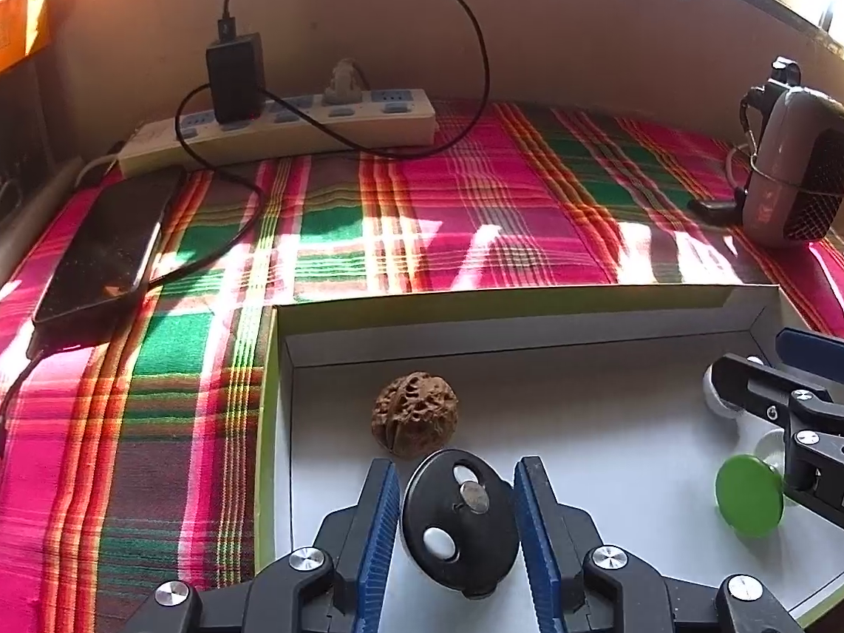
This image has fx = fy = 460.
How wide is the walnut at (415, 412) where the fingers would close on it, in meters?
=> Approximately 0.03 m.
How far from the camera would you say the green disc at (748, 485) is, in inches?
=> Approximately 5 in.
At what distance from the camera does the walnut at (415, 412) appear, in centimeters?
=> Approximately 14 cm.
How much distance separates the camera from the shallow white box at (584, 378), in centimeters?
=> Approximately 19 cm.
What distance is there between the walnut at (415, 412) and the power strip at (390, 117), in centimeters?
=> Approximately 25 cm.
